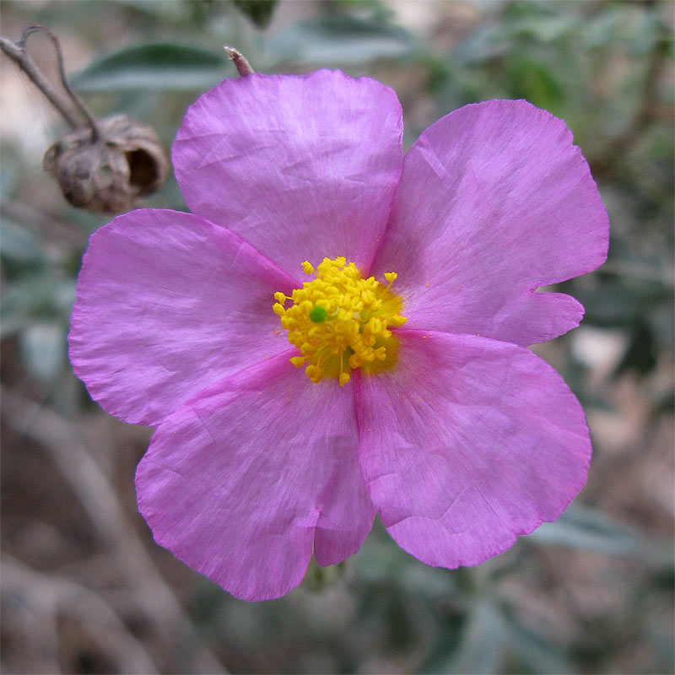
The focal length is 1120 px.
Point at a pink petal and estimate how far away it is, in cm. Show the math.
Position in the image: (257, 480)
Edges: (175, 553), (352, 396)
Apparent span = √((352 - 175)² + (553 - 396)²) = 237 px
Physical span ≈ 1.2 cm
Depth = focal length · physical span / apparent span = 1120 · 1.2 / 237 = 5.7 cm
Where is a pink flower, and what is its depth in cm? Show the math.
Position in the image: (381, 374)
Edges: (141, 496), (571, 146)
Apparent span = √((571 - 141)² + (496 - 146)²) = 554 px
Physical span ≈ 2.8 cm
Depth = focal length · physical span / apparent span = 1120 · 2.8 / 554 = 5.7 cm
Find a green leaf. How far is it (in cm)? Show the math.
Position in the image: (154, 68)
Edges: (73, 77), (227, 63)
Apparent span = √((227 - 73)² + (77 - 63)²) = 155 px
Physical span ≈ 1.0 cm
Depth = focal length · physical span / apparent span = 1120 · 1.0 / 155 = 7.2 cm
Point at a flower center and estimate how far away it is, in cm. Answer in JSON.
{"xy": [340, 321], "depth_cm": 5.7}
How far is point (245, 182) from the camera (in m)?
0.057
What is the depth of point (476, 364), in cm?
5.5
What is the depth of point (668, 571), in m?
0.094
